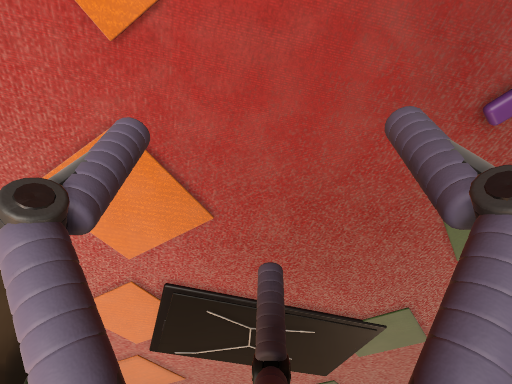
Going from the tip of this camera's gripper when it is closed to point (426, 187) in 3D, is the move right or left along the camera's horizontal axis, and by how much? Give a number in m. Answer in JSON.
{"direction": "right", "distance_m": 0.042}

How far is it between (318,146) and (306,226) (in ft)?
0.43

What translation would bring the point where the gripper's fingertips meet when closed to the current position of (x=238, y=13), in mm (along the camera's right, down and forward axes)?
(-20, -153, 128)

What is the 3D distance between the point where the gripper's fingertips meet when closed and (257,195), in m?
0.26

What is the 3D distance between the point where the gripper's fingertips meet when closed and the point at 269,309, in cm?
5.9

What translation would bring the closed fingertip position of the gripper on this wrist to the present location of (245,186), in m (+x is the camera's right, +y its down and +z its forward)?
(-0.018, -0.005, 0.248)

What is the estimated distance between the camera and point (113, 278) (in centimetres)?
50.6

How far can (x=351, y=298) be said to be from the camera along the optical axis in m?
0.54

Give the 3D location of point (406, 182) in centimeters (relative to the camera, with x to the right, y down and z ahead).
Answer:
(18.8, -1.2, 37.1)

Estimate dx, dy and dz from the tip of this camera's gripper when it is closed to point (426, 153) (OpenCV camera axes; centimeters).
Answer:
(4.3, -0.8, -4.7)

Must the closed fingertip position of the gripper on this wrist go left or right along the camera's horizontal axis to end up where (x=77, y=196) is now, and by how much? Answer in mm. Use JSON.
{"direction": "left", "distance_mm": 50}

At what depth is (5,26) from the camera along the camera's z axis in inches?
10.47

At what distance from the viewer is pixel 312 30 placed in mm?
265

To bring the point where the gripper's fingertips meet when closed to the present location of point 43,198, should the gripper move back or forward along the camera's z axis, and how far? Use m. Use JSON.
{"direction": "back", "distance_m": 0.061}

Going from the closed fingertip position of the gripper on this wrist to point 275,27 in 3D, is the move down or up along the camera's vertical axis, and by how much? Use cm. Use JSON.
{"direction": "up", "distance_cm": 14.4}

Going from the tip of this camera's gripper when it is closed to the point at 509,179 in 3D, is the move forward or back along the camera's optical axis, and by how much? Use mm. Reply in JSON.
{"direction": "back", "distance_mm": 67}

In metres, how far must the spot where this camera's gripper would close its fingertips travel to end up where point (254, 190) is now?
0.25

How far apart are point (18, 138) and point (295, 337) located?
57.0 cm

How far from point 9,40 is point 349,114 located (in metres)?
0.33

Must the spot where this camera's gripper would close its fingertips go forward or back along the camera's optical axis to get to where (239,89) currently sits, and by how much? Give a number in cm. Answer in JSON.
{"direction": "forward", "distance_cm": 17.0}
